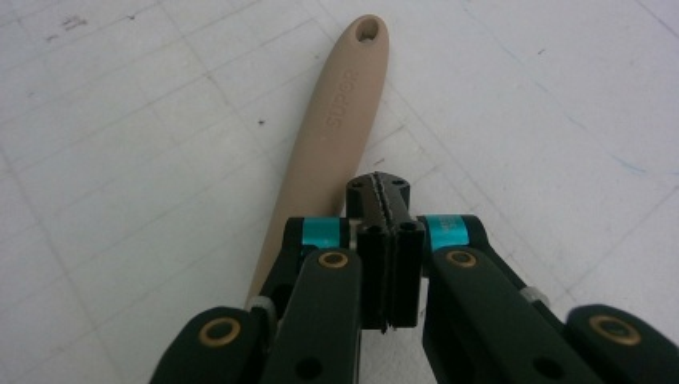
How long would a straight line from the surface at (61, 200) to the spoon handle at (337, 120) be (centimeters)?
Approximately 9cm.
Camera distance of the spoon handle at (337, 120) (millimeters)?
Approximately 117mm.
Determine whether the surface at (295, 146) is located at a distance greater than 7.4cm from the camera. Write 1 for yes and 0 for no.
1
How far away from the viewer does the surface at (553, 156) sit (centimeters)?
Approximately 13cm.
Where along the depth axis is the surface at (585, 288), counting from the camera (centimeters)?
Approximately 12cm.
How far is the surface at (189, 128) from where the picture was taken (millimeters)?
Approximately 122mm.
